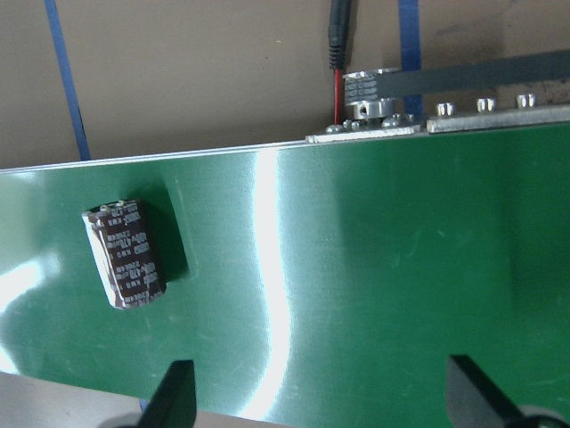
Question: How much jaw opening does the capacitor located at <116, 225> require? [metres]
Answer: about 0.030m

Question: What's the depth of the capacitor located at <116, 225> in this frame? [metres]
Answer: about 0.211m

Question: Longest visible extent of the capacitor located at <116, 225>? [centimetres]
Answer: about 5.6cm

